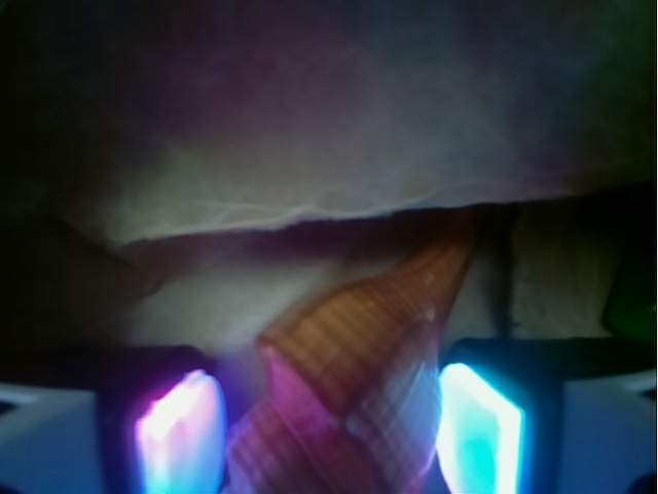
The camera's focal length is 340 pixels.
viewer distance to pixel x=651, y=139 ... 6 cm
